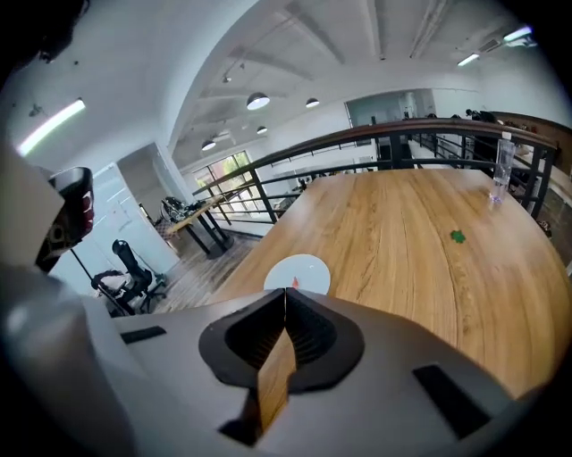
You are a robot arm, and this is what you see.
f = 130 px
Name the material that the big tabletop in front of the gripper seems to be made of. Wood
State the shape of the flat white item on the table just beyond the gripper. Round, like a disc
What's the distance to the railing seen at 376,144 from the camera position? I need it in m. Looks like 3.75 m.
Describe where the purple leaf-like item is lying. The small leaf-like item is green, not purple, and it lies on the wooden table to the right of the white plate.
